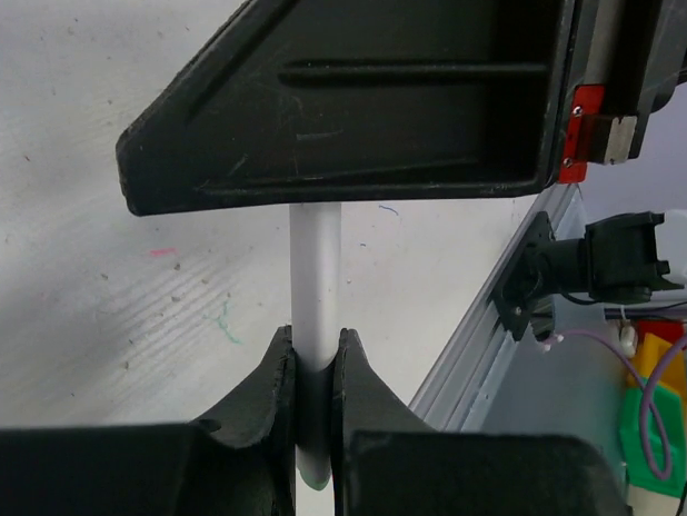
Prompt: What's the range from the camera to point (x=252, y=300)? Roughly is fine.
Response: About 241 millimetres from the camera.

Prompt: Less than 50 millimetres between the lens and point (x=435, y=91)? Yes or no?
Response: No

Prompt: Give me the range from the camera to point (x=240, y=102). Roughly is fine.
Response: That's 75 millimetres.

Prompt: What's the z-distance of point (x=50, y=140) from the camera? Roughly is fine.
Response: Depth: 177 millimetres.

